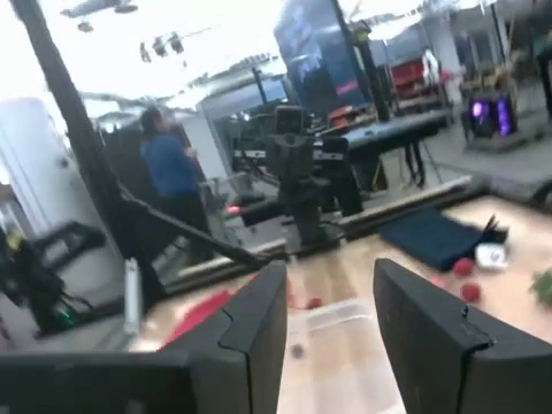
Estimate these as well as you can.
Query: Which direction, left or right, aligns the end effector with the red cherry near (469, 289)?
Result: right
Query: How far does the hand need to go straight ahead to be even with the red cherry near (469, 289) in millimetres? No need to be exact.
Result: 286 mm
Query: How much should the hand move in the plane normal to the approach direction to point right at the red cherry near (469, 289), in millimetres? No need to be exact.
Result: right by 196 mm, down by 190 mm
